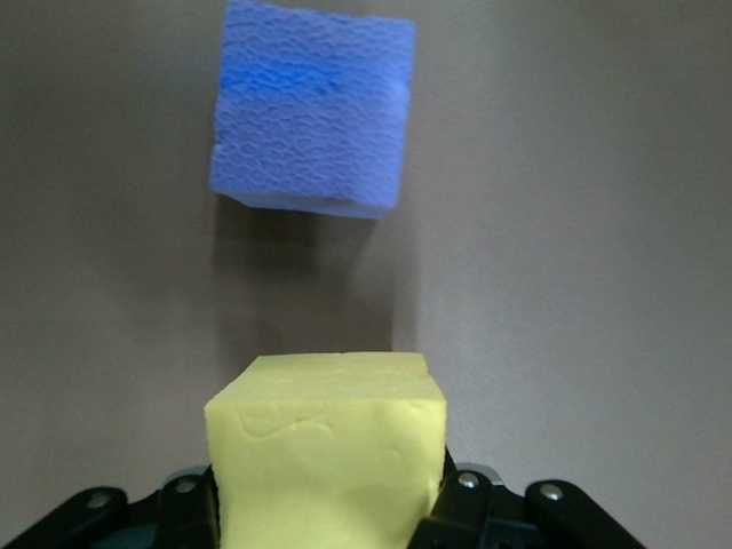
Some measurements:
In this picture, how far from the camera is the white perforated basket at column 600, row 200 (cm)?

This photo doesn't show any white perforated basket.

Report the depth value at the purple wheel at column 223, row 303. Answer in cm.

I can't tell, because I don't see any purple wheel.

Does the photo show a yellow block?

yes

